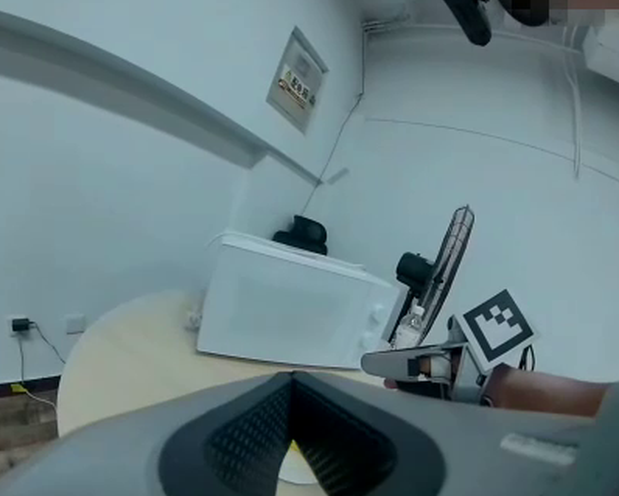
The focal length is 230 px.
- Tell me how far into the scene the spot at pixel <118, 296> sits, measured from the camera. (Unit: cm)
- 91.7 cm
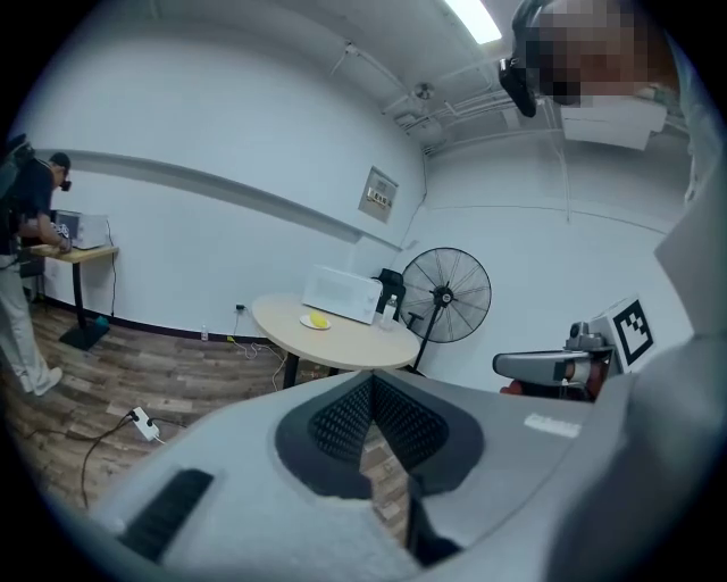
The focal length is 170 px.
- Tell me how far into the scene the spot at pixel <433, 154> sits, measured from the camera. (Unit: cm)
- 213.2 cm
